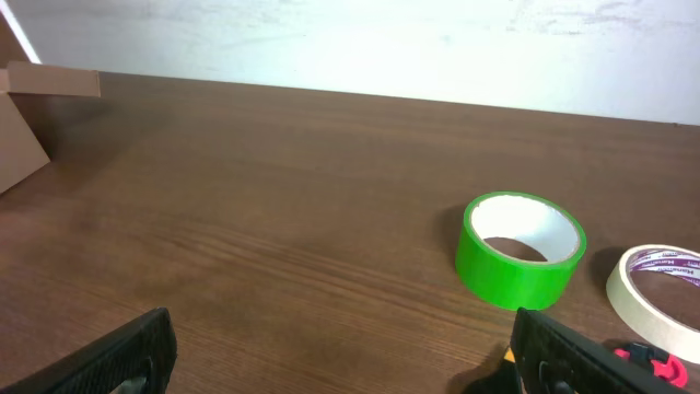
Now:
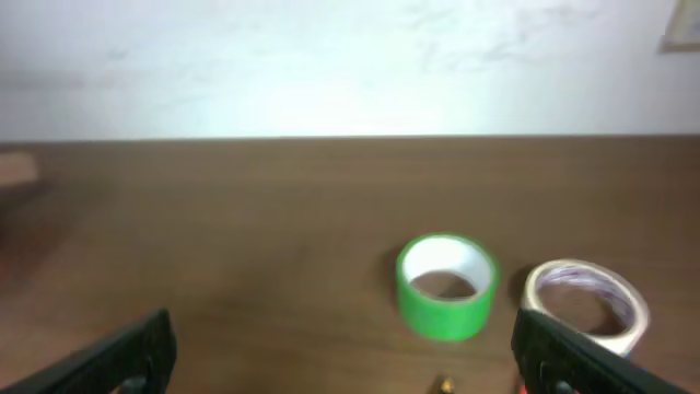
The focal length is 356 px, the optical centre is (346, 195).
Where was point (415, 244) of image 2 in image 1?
[485, 199]
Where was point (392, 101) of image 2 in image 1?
[466, 63]
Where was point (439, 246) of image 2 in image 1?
[514, 204]
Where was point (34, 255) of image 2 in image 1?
[86, 167]
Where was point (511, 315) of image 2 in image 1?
[591, 296]
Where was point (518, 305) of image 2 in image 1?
[602, 285]
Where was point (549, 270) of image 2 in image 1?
[646, 254]
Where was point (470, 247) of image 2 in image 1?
[552, 211]
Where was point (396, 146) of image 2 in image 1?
[463, 113]
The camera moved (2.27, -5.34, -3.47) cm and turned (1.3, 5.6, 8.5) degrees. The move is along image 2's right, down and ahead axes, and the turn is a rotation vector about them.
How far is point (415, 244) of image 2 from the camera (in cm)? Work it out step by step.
Match in image 1: (485, 199)
Lens distortion: small
With the camera's turn undone = (485, 199) rotated by (-1.3, -5.6, -8.5) degrees = (446, 189)
Shift in y = 189 - 244 = -55 px
Pixels from centre = 189 - 195 = -6 px
Depth = (focal length × move down - pixels from centre × move ahead) / shift = (356 × (-5.34) - (-6) × (-3.47)) / (-55) = (-1901.04 - 20.82) / (-55) = -1921.86 / (-55) = 34.9 cm
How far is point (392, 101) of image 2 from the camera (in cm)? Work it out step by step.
Match in image 1: (466, 63)
Lens distortion: small
With the camera's turn undone = (466, 63) rotated by (-1.3, -5.6, -8.5) degrees = (408, 62)
Shift in y = 62 - 101 = -39 px
Pixels from centre = 62 - 195 = -133 px
Depth = (focal length × move down - pixels from centre × move ahead) / shift = (356 × (-5.34) - (-133) × (-3.47)) / (-39) = (-1901.04 - 461.51) / (-39) = -2362.55 / (-39) = 60.6 cm
